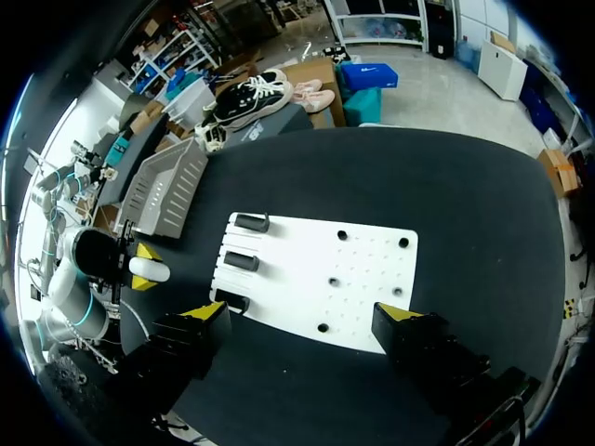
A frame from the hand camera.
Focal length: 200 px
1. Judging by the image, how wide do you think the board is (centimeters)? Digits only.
16
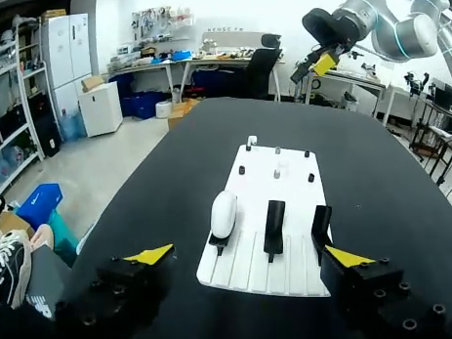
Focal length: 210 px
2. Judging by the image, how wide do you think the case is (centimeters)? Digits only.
3
